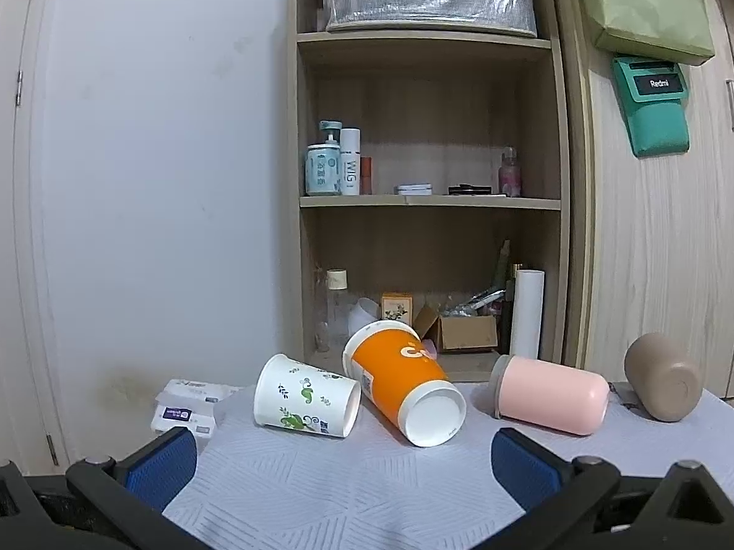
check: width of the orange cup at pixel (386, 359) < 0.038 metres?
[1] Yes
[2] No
2

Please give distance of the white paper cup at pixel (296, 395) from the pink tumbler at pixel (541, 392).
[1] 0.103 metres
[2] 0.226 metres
2

